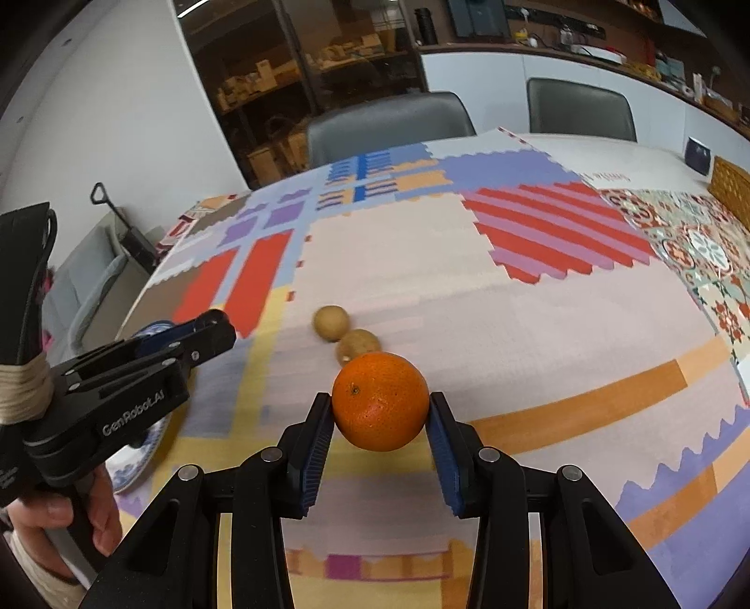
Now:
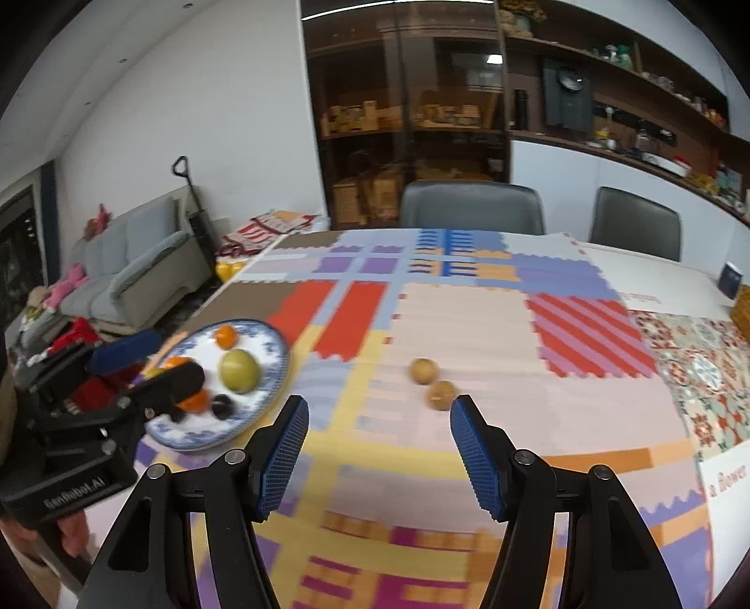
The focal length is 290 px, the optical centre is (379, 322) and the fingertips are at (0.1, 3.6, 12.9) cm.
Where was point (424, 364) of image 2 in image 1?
[332, 313]
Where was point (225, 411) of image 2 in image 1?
[141, 436]
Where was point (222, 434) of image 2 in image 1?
[138, 466]
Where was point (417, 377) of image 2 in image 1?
[324, 333]
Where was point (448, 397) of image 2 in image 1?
[362, 352]
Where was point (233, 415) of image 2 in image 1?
[146, 440]
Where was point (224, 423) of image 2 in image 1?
[140, 452]
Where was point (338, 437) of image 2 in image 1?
[241, 442]
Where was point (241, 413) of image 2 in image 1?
[150, 435]
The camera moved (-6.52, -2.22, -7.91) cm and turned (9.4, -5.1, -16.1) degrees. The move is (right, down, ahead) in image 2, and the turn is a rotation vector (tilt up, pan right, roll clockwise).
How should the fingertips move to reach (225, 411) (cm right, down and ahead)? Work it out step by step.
Same point in image 1: (141, 436)
Lens distortion: too large to triangulate
Depth by eye ≈ 25.3 cm
Right of the camera ≈ -15.5 cm
Down from the camera ≈ 8.9 cm
From the fingertips = (right, down, depth) - fingertips = (-15.5, 8.9, 25.3) - (0.1, 3.6, 12.9) = (-15.6, 5.3, 12.4) cm
Between the fingers? no
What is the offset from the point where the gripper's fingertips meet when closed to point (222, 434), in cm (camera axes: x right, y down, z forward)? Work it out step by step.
Same point in image 1: (138, 466)
Lens distortion: too large to triangulate
Depth by eye ≈ 23.6 cm
Right of the camera ≈ -15.2 cm
Down from the camera ≈ 10.8 cm
From the fingertips = (right, down, depth) - fingertips = (-15.2, 10.8, 23.6) - (0.1, 3.6, 12.9) = (-15.3, 7.2, 10.7) cm
Between the fingers? no
